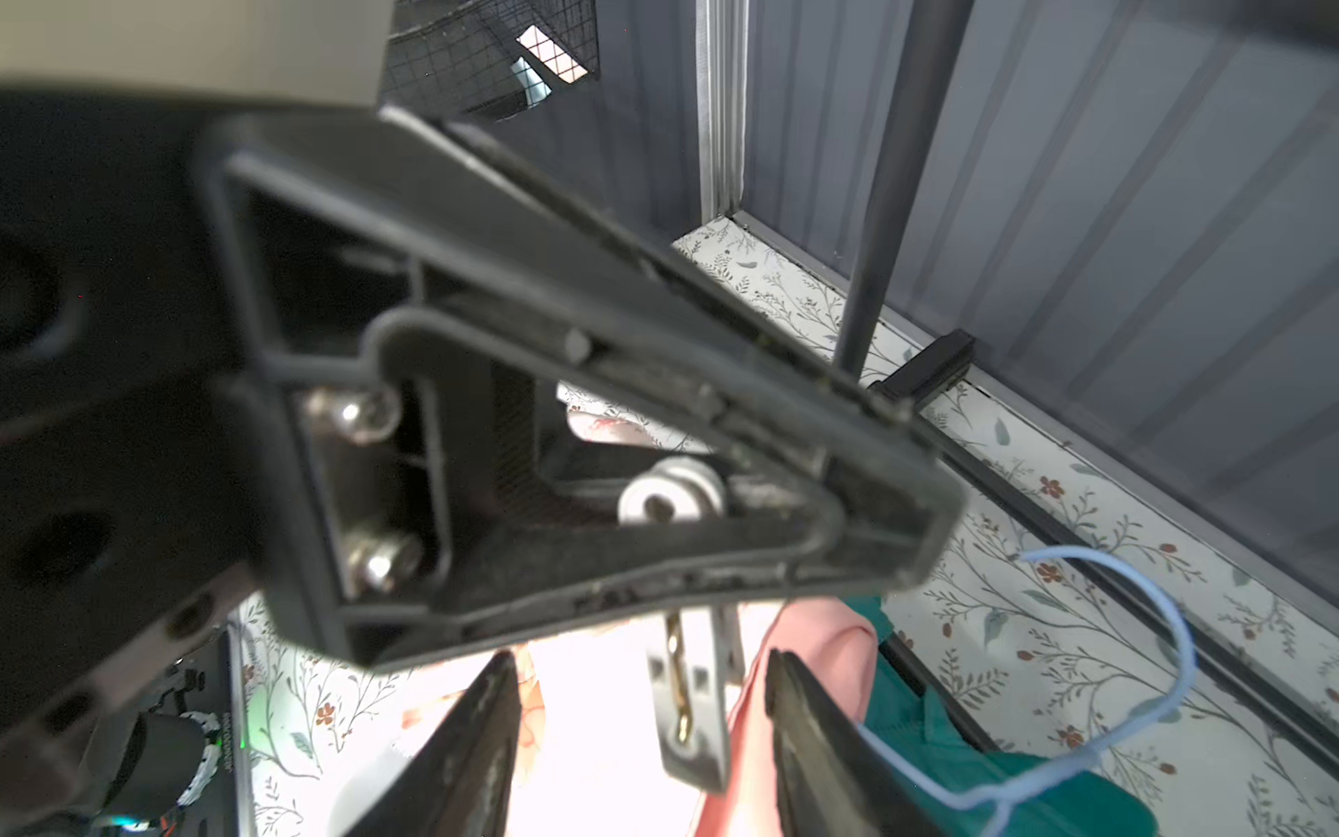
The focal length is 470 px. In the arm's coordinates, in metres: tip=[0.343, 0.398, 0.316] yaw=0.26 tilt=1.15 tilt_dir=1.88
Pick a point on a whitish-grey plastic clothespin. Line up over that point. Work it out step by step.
Whitish-grey plastic clothespin: pixel (691, 711)
Going straight down, the gripper lands at: (652, 678)
Offset right in the image ~ 0.008 m
Offset up in the image ~ -0.008 m
Image right, in the arm's axes = (cos(yaw), sin(yaw)) = (cos(0.26), sin(0.26)) = (0.966, 0.257)
Image up, in the arm's axes = (-sin(yaw), cos(yaw)) = (-0.257, 0.966)
Move = offset right * image right + offset up * image up = 0.008 * (0.966, 0.257) + (-0.008) * (-0.257, 0.966) = (0.010, -0.006) m
New position = tip + move = (0.343, 0.398) + (0.010, -0.006) = (0.353, 0.392) m
Distance to move = sqrt(0.010**2 + (-0.006)**2) = 0.012 m
Lined up to begin with (within 0.02 m)? 0.012 < 0.02, so yes
